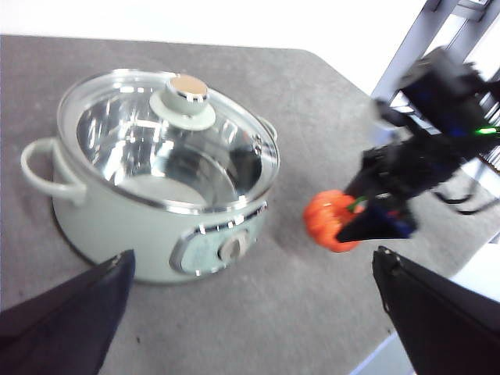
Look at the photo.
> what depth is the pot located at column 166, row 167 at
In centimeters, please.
It's about 51.2 centimeters away.
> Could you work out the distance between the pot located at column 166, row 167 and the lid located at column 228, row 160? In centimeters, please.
The distance is about 9.5 centimeters.
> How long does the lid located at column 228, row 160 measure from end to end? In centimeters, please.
around 23.8 centimeters
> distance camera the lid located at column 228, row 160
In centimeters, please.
I'd say 48.9 centimeters.
